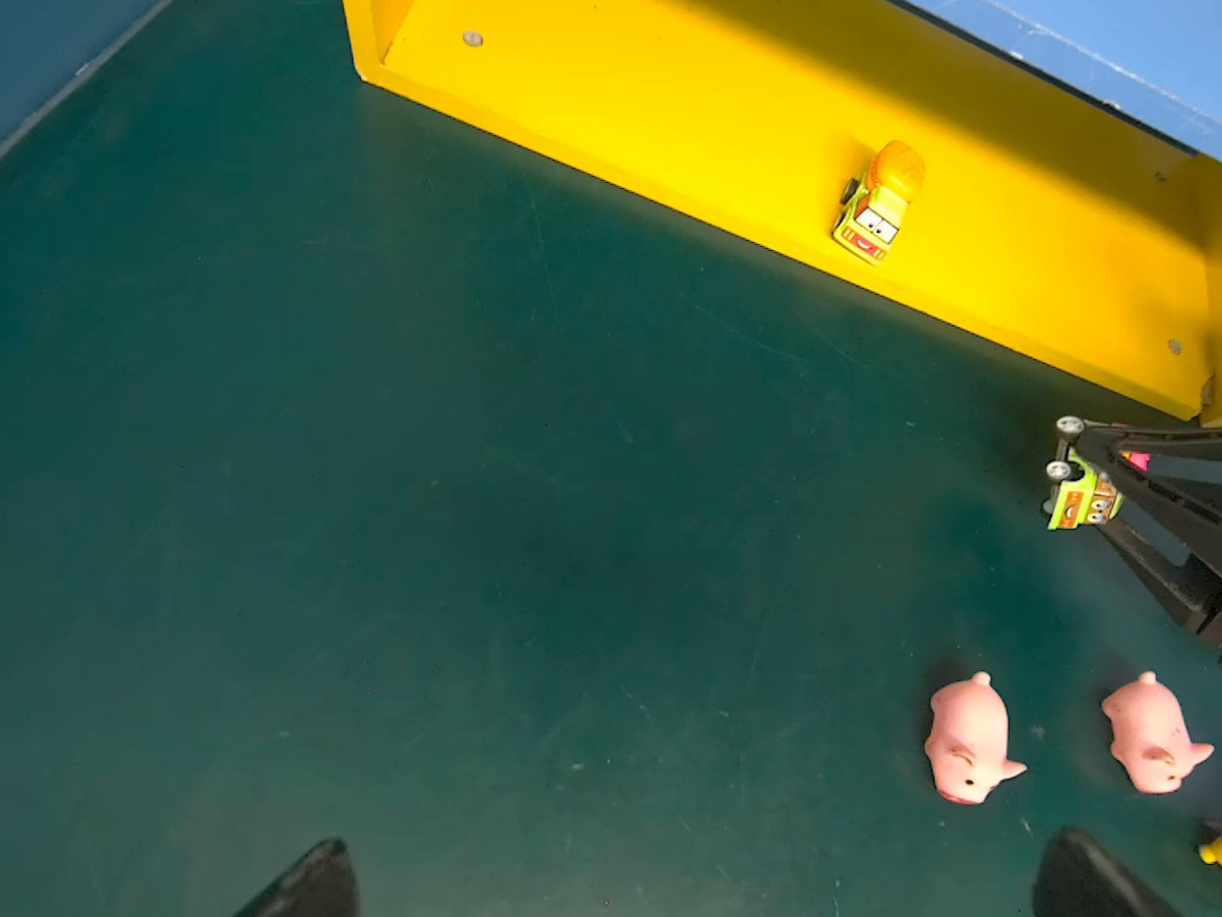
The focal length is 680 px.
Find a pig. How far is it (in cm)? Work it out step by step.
Pixel: (968, 709)
Endpoints: (928, 755), (1007, 727)
Apparent size = √((1007 - 928)² + (755 - 727)²) = 84 px
Physical size ≈ 3.4 cm
Depth = focal length · physical size / apparent size = 680 · 3.4 / 84 = 27.5 cm
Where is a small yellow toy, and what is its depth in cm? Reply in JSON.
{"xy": [887, 188], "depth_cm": 32.9}
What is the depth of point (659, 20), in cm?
36.2
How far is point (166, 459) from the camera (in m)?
0.247
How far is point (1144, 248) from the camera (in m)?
0.420
